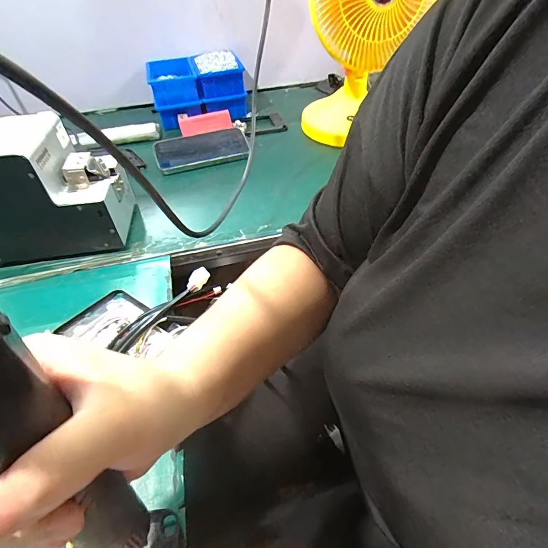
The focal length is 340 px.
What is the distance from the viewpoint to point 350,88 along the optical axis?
0.666m

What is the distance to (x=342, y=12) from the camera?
52.5 cm

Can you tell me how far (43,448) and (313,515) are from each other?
31.0cm

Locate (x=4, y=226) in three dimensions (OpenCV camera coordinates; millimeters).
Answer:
(-341, -59, 432)

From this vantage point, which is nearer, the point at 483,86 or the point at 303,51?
the point at 483,86

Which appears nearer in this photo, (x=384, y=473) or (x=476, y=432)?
(x=476, y=432)

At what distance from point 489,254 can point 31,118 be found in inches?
21.72

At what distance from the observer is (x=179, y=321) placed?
1.201 ft

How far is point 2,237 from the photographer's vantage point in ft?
1.446

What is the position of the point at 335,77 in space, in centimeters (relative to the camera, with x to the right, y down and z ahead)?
(14.5, -46.8, 81.5)

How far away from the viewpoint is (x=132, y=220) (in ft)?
1.637

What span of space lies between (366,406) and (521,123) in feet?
0.633

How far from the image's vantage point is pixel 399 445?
225 millimetres

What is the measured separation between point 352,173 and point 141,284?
28.6 centimetres

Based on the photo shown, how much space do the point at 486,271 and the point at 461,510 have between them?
0.446 ft

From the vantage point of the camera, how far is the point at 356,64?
578 millimetres

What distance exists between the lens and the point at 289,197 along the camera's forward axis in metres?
0.540

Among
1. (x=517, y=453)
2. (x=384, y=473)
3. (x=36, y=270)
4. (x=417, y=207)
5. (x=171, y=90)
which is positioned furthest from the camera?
(x=171, y=90)

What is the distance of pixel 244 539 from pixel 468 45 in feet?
1.383

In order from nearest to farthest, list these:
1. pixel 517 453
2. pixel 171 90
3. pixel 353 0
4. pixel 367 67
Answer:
pixel 517 453 → pixel 353 0 → pixel 367 67 → pixel 171 90

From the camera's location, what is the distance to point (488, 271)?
6.96 inches

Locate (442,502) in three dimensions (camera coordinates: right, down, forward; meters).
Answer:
(0.099, 0.135, 0.201)
